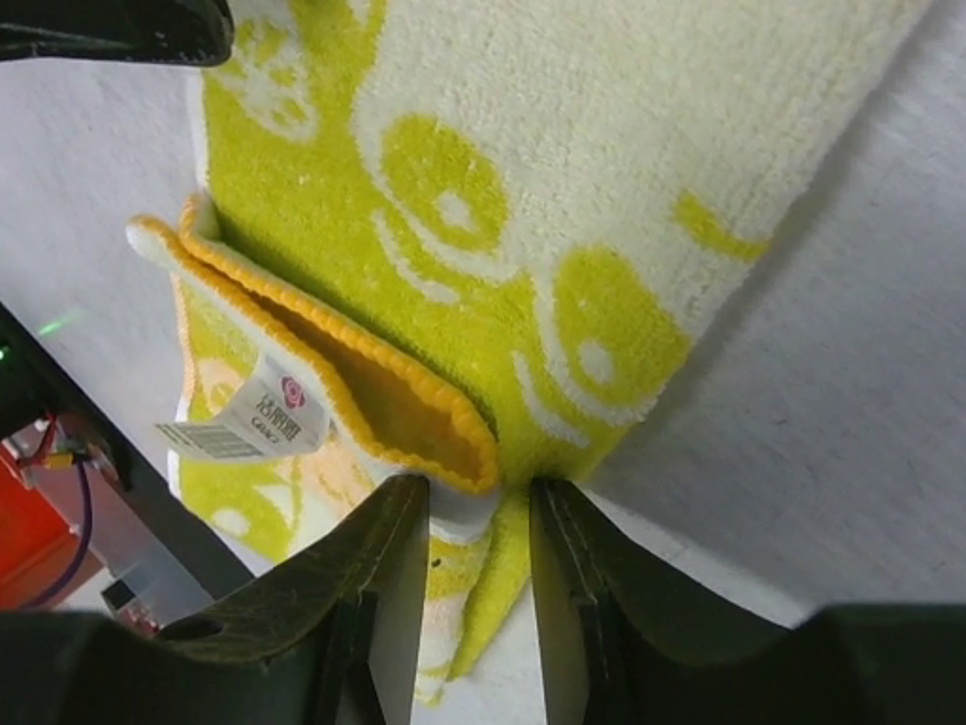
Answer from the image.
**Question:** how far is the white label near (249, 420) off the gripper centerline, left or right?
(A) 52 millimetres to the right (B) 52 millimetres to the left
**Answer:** B

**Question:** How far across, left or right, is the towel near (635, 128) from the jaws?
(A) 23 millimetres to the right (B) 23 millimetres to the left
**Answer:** A

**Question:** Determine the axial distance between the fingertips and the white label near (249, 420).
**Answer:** 27 millimetres

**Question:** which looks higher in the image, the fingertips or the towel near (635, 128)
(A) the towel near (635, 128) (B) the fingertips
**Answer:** A

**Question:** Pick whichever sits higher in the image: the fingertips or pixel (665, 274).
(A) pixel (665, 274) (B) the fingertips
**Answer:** A

